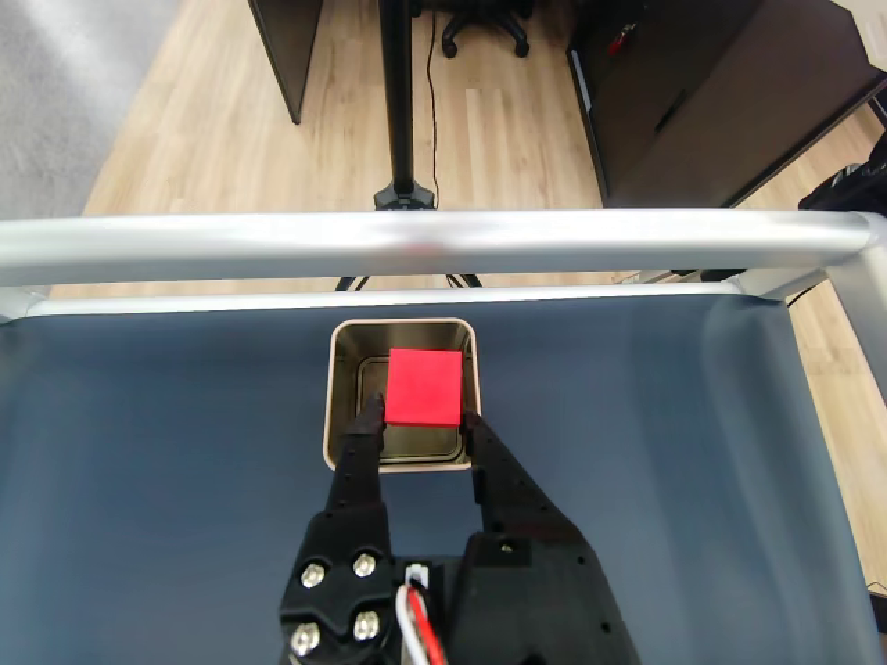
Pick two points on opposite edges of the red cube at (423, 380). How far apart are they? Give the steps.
True span ~ 3.2 cm
Edge pixels: (422, 425), (425, 350)
Apparent span = sqrt((425 - 422)**2 + (425 - 350)**2) = 75 px
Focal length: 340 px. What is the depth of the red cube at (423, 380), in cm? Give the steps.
Depth = focal length * true span / apparent span = 340 * 3.2 / 75 = 14.5 cm
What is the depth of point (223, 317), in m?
0.25
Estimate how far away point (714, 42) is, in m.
0.73
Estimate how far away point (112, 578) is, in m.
0.20
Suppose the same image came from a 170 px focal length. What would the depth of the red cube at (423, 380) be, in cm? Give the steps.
Depth = focal length * true span / apparent span = 170 * 3.2 / 75 = 7.3 cm
